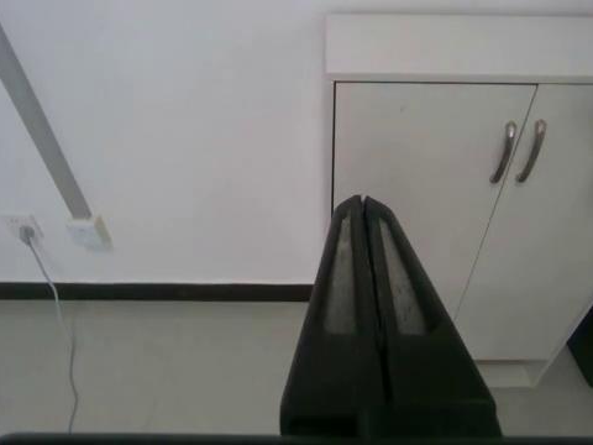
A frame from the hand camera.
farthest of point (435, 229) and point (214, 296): Point (214, 296)
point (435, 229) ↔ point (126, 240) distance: 76.4 cm
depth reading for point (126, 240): 103.1 cm
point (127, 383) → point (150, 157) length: 55.0 cm
